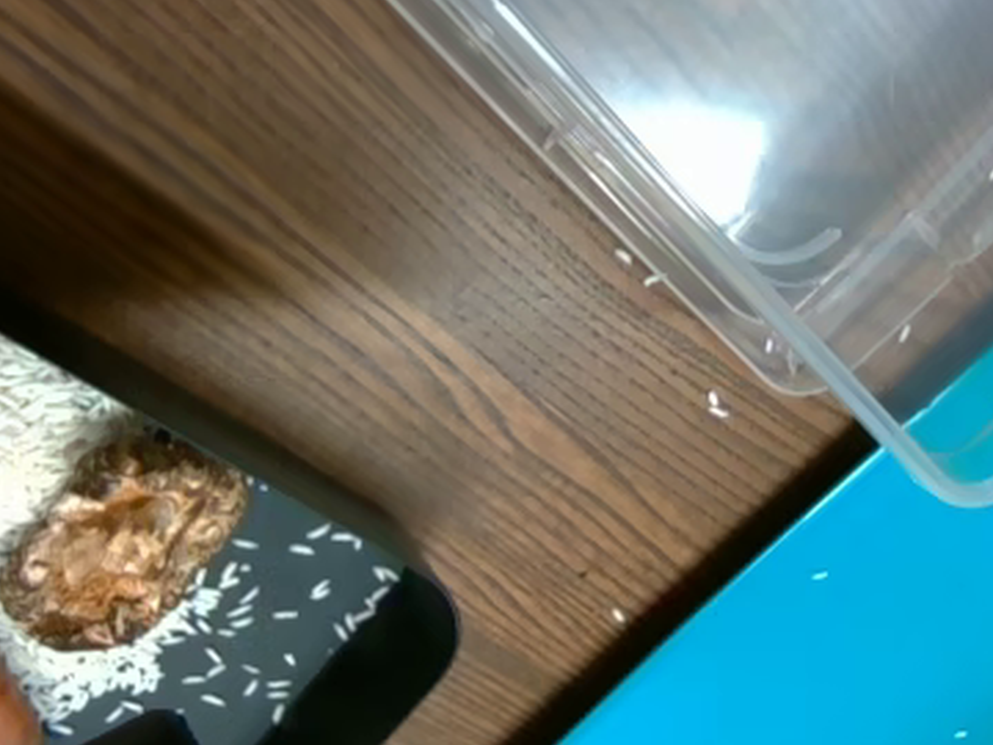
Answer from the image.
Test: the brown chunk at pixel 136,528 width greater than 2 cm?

Yes.

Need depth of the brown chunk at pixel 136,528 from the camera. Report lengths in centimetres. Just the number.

21.8

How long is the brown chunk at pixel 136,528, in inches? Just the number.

2.5

